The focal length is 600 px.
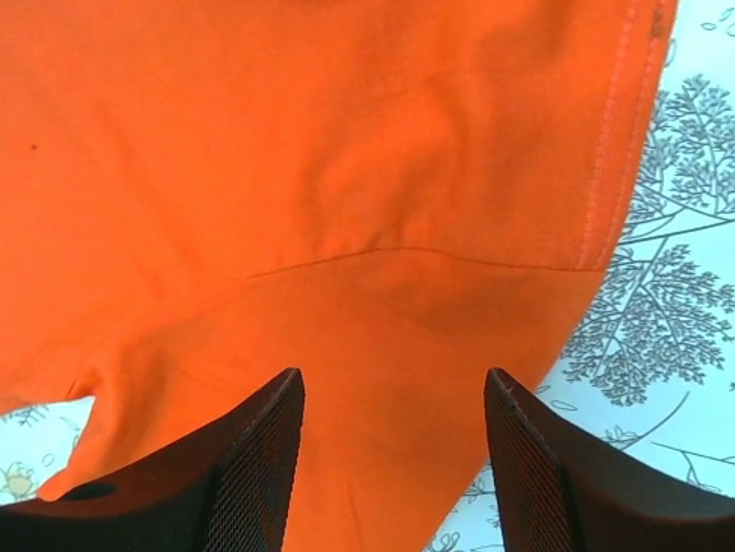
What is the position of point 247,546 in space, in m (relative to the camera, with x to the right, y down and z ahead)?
(-0.019, 0.044, 0.095)

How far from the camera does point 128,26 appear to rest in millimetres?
203

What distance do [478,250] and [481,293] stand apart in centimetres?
1.5

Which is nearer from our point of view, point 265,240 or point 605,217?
point 605,217

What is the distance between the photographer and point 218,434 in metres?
0.100

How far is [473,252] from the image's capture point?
0.634 feet

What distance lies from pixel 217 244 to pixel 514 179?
106 mm

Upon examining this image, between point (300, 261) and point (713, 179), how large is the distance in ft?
0.442

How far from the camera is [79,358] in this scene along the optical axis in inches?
9.59

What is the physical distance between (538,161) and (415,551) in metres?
0.158

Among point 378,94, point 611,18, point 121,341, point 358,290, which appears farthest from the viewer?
point 121,341

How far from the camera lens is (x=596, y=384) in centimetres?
20.0

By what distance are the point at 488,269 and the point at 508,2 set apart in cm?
7.9

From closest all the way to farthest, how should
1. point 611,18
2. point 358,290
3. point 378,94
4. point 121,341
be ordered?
point 611,18
point 378,94
point 358,290
point 121,341

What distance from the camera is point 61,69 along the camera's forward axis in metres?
0.212

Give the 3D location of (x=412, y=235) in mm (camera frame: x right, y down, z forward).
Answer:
(15, -13, 199)

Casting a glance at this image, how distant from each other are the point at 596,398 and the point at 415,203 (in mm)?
92

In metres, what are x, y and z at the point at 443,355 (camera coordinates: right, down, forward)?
(0.027, 0.028, 0.207)

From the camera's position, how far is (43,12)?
20.8 cm

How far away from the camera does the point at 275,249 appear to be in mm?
212

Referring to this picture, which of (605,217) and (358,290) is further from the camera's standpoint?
(358,290)

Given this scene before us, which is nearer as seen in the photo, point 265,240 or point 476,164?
point 476,164

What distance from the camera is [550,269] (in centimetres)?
18.9
